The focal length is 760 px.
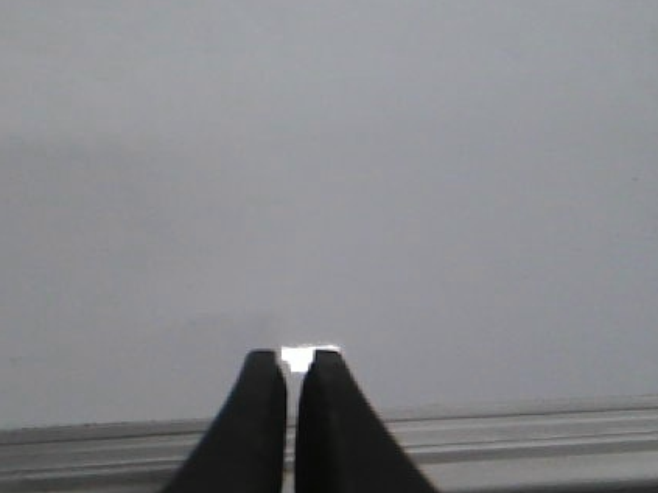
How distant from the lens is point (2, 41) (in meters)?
0.160

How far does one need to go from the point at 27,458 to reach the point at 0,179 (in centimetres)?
5.6

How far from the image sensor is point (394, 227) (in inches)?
6.79

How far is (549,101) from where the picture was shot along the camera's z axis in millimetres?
185

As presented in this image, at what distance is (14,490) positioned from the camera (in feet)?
0.479

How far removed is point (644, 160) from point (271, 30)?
0.308ft

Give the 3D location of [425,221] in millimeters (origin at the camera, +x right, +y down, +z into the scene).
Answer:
(22, -6, 174)

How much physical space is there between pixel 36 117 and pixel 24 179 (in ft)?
0.045

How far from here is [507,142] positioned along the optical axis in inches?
7.15

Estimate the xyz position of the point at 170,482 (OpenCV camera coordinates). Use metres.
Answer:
(-0.016, 0.024, 0.079)

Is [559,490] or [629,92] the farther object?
[629,92]

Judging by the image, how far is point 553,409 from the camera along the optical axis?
6.62 inches

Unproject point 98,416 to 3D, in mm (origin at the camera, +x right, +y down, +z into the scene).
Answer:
(-46, 34, 154)

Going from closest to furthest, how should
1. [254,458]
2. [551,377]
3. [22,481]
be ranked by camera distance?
1. [254,458]
2. [22,481]
3. [551,377]

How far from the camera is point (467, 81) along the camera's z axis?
0.596ft

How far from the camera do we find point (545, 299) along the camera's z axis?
0.173 meters

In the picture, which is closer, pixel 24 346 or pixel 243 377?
pixel 243 377

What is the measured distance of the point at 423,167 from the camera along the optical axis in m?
0.177

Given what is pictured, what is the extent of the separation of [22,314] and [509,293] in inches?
4.06

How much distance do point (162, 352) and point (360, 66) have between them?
0.257 ft

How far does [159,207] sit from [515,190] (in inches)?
3.21

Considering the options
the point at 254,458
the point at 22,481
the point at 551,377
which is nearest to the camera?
the point at 254,458

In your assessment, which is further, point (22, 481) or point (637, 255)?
point (637, 255)
